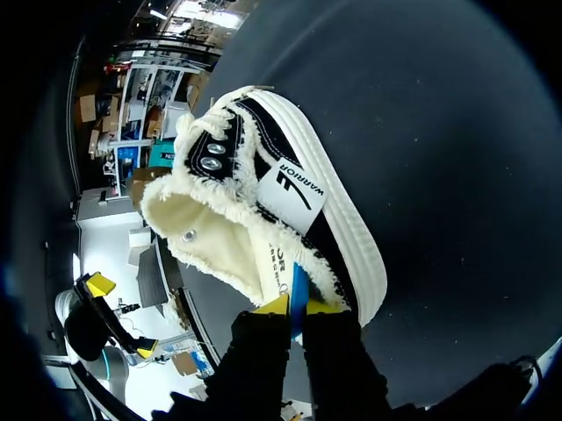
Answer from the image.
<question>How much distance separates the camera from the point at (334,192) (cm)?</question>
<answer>About 11.0 cm from the camera.</answer>
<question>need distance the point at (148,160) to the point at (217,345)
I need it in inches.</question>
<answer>Close to 61.0 in.</answer>
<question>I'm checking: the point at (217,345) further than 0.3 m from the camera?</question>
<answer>Yes</answer>
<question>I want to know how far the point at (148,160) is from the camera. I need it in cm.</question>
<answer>Around 116.1 cm.</answer>
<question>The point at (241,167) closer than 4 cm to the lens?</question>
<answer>No</answer>
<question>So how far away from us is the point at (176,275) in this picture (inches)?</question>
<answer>60.2 in, roughly.</answer>
